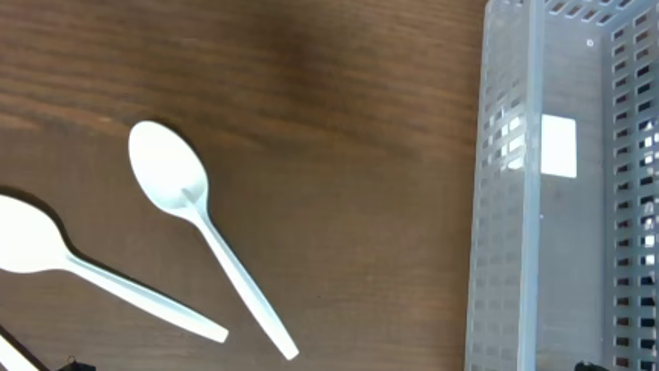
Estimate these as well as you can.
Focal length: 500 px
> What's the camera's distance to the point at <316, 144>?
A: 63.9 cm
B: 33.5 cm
B: 33.5 cm
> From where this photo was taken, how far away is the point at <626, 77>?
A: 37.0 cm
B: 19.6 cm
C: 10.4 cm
A: 37.0 cm
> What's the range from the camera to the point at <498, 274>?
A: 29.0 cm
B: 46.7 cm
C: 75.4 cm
A: 29.0 cm
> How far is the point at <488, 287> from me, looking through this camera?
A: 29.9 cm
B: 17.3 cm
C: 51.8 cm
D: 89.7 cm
A: 29.9 cm
